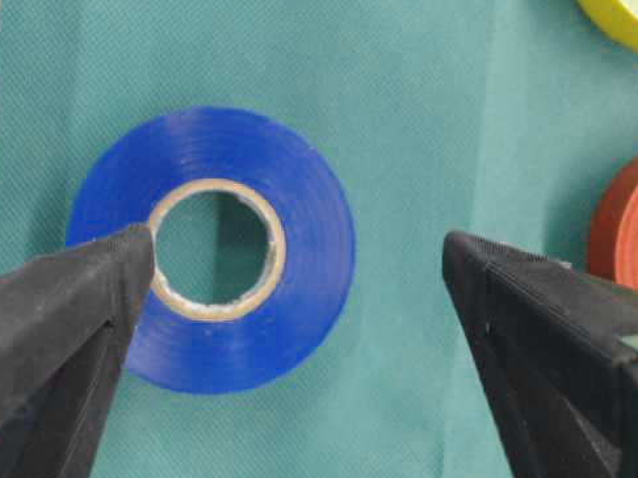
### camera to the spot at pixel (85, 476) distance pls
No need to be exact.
13 cm

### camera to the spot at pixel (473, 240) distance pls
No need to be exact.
15 cm

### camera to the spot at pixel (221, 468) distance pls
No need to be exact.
23 cm

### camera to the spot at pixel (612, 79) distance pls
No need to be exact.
25 cm

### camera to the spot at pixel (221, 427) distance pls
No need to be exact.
23 cm

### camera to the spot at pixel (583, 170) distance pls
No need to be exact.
25 cm

